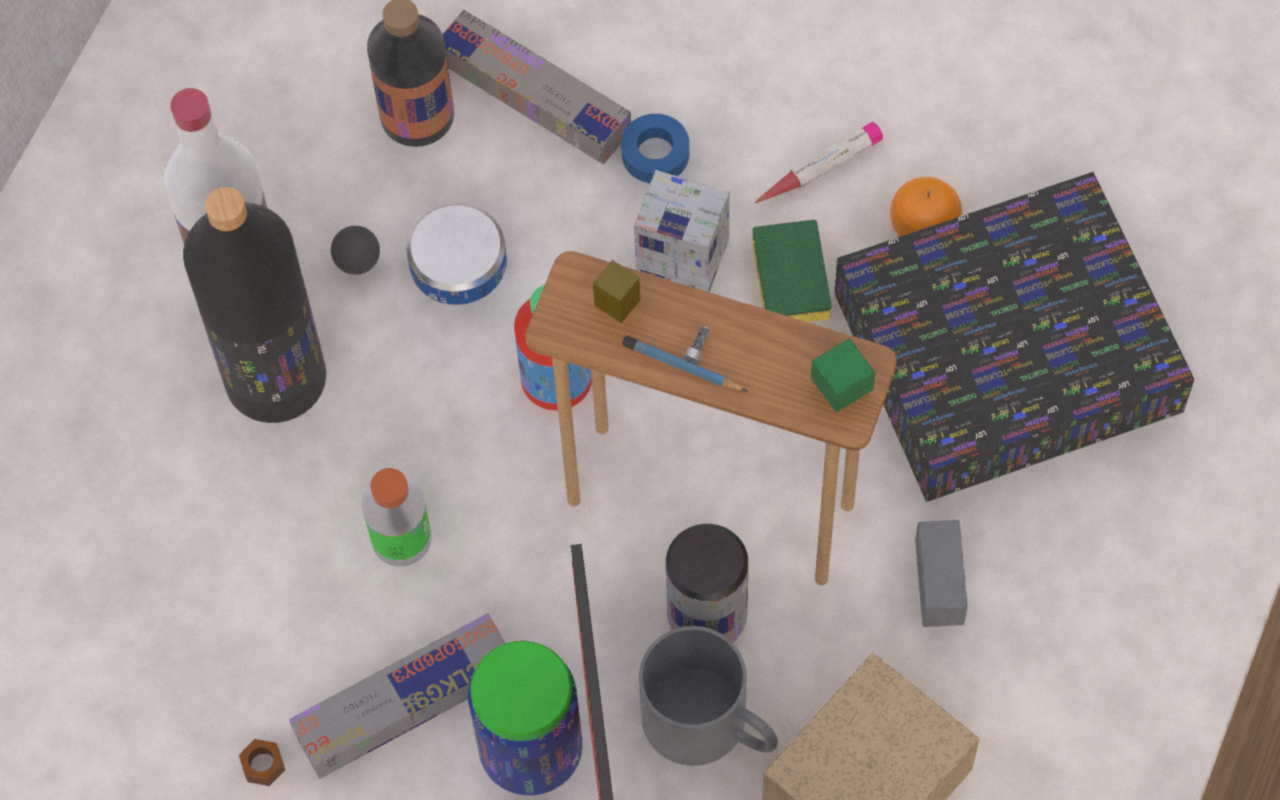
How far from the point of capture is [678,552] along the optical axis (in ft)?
8.202

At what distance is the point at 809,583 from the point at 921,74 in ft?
1.637

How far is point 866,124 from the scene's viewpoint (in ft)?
9.183

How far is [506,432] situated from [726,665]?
0.294m

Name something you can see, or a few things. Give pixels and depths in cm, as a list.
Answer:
- sponge (792, 270): 271.3 cm
- block (941, 573): 257.4 cm

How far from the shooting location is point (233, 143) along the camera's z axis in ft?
8.394

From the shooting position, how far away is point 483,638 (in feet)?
8.417

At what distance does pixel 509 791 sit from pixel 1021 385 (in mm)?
538

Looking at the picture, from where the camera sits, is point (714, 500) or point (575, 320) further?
point (714, 500)

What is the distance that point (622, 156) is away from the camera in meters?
2.779

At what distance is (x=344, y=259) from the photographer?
271.5 centimetres

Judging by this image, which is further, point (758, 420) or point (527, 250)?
point (527, 250)

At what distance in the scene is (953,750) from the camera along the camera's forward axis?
2.470 metres

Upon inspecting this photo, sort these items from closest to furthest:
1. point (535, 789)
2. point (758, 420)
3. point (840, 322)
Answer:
point (758, 420), point (535, 789), point (840, 322)

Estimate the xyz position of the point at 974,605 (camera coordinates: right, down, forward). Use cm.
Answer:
(27.6, 17.0, 260.6)

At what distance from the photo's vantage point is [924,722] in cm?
248.0

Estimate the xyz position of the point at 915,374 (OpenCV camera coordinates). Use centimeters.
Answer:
(22.9, -2.1, 262.0)

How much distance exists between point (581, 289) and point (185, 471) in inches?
18.09
